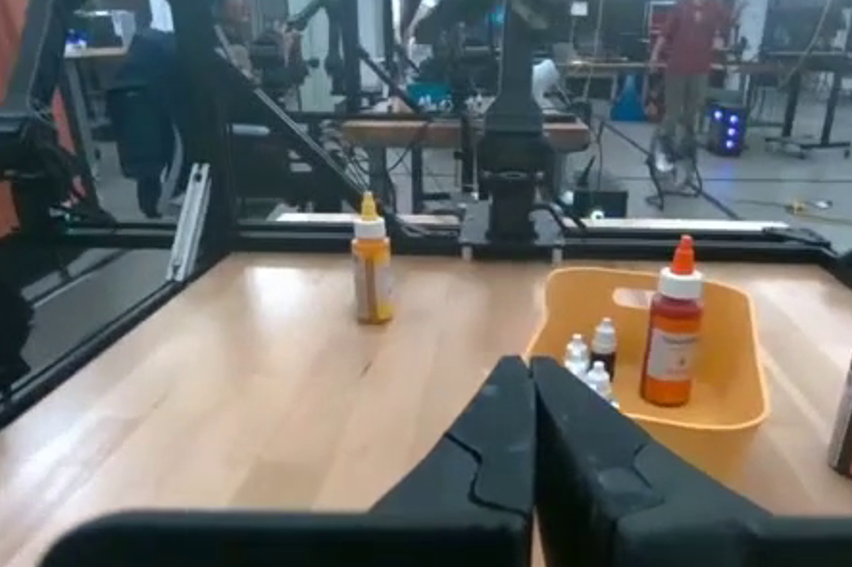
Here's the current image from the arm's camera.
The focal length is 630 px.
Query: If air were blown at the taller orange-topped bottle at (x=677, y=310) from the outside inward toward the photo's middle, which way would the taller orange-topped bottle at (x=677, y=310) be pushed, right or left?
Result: left
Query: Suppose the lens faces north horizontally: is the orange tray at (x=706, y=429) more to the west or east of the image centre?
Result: east
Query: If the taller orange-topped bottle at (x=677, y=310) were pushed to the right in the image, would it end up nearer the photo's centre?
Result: no
